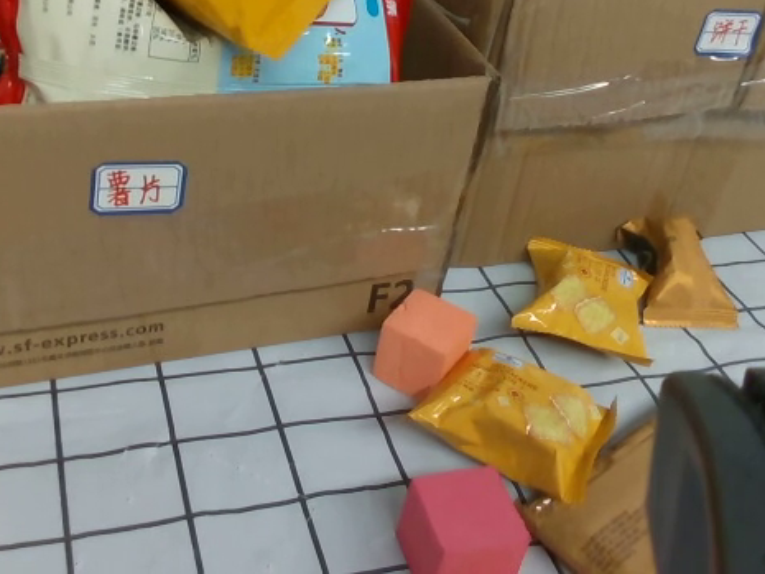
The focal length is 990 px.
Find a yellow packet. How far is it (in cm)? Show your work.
Pixel: (502, 410)
Opposite edges: (440, 383), (594, 455)
Apparent size = sqrt((594 - 440)^2 + (455 - 383)^2) = 170 px
Real size: about 7.8 cm
Depth = focal length * real size / apparent size = 990 * 7.8 / 170 = 45.4 cm
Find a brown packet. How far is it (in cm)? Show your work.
Pixel: (688, 295)
Opposite edges: (661, 222), (693, 326)
Apparent size = sqrt((693 - 661)^2 + (326 - 222)^2) = 109 px
Real size: about 6.4 cm
Depth = focal length * real size / apparent size = 990 * 6.4 / 109 = 58.1 cm
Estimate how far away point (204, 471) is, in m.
0.444
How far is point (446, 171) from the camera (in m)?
0.481
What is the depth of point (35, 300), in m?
0.440
